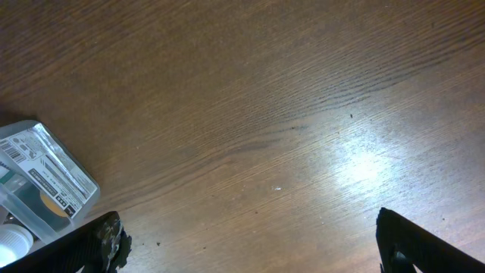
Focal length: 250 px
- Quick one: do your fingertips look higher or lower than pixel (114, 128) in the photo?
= lower
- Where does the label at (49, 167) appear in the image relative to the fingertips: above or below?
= above
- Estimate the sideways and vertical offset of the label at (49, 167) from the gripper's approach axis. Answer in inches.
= left 7.3 and down 2.1
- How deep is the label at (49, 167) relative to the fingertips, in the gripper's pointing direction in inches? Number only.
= 5.0
